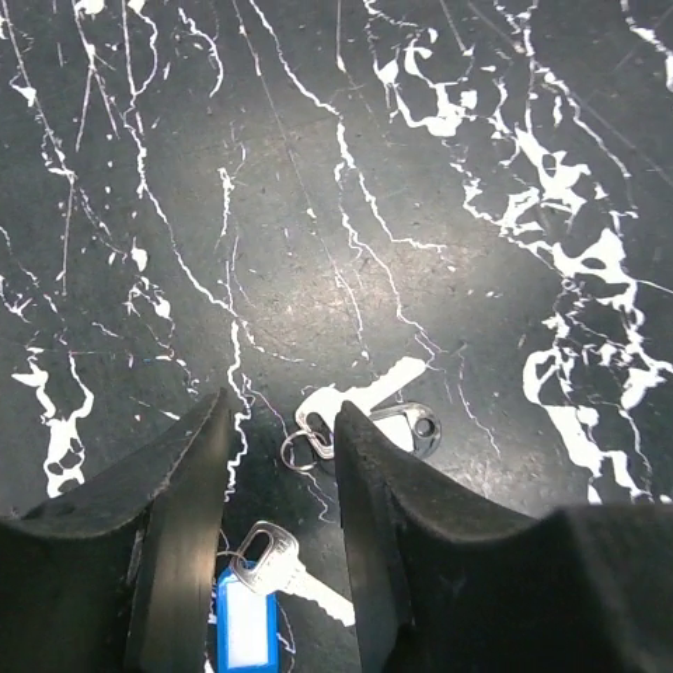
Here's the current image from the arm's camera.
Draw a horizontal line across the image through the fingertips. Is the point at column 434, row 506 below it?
Yes.

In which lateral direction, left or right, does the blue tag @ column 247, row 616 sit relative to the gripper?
Confirmed: left.

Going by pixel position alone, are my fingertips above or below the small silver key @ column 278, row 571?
The fingertips appear above the small silver key @ column 278, row 571 in the shot.

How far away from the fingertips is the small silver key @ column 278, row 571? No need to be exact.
The small silver key @ column 278, row 571 is 0.09 meters away.

